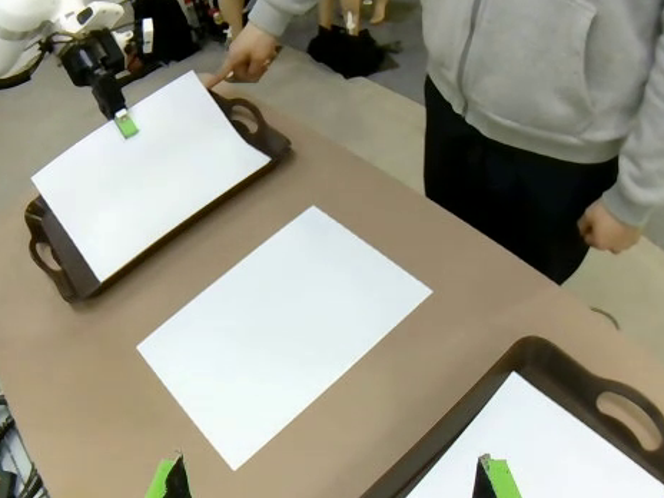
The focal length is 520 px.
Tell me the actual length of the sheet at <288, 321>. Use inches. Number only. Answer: 11.5
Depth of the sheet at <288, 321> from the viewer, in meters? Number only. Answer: 0.590
